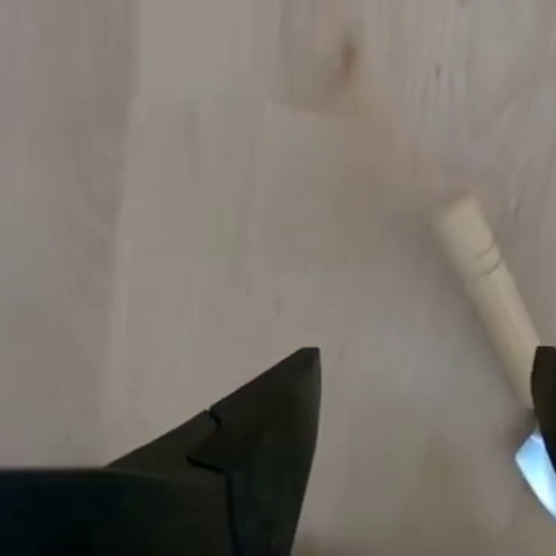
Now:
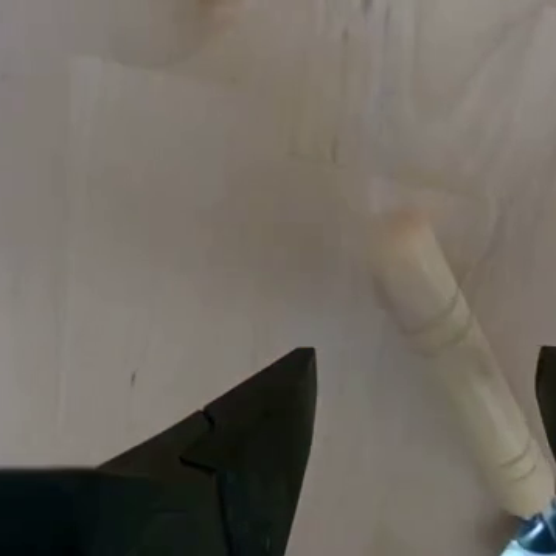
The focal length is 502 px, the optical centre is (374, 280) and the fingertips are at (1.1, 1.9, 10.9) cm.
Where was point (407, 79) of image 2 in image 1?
[460, 115]
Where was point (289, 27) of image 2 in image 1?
[391, 87]
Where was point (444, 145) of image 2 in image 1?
[483, 154]
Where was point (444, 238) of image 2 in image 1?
[484, 207]
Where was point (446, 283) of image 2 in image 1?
[485, 236]
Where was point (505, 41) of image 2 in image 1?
[518, 96]
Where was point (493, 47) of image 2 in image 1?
[511, 99]
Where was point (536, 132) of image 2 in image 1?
[538, 151]
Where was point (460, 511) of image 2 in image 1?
[488, 416]
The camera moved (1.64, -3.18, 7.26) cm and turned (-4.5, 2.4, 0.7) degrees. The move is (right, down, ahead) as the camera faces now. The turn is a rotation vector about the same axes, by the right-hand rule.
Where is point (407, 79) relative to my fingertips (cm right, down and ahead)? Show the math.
Same point in image 1: (460, 115)
Lens distortion: small
Corrected for the turn = (460, 115) rotated by (4.5, -2.4, -0.7) degrees = (438, 70)
Parallax in x = 438 − 407 = 31 px
Pixels from centre = 438 − 374 = 64 px
Depth = (focal length × move right − pixels from centre × move ahead) ÷ parallax = (502 × 1.64 − 64 × 7.26) ÷ 31 = (823.28 − 464.64) ÷ 31 = 358.64 ÷ 31 = 11.6 cm
Right of the camera = (x − centre x) × depth ÷ focal length = (407 − 374) × 11.6 ÷ 502 = 0.8 cm
Down from the camera = (y − centre y) × depth ÷ focal length = (79 − 280) × 11.6 ÷ 502 = -4.6 cm
Offset = (right, down, depth) − fingertips = (0.8, -4.6, 11.6) − (1.1, 1.9, 10.9) = (-0.3, -6.5, 0.7) cm
If I closed now, would that point be between the fingertips? no
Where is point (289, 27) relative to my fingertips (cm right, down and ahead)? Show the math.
Same point in image 1: (391, 87)
Lens distortion: small
Corrected for the turn = (391, 87) rotated by (4.5, -2.4, -0.7) degrees = (367, 40)
Parallax in x = 367 − 289 = 78 px
Pixels from centre = 367 − 374 = -7 px
Depth = (focal length × move right − pixels from centre × move ahead) ÷ parallax = (502 × 1.64 − (-7) × 7.26) ÷ 78 = (823.28 − (-50.82)) ÷ 78 = 874.1 ÷ 78 = 11.2 cm
Right of the camera = (x − centre x) × depth ÷ focal length = (289 − 374) × 11.2 ÷ 502 = -1.9 cm
Down from the camera = (y − centre y) × depth ÷ focal length = (27 − 280) × 11.2 ÷ 502 = -5.6 cm
Offset = (right, down, depth) − fingertips = (-1.9, -5.6, 11.2) − (1.1, 1.9, 10.9) = (-3.0, -7.5, 0.3) cm
If I closed now, would that point be between the fingertips? no
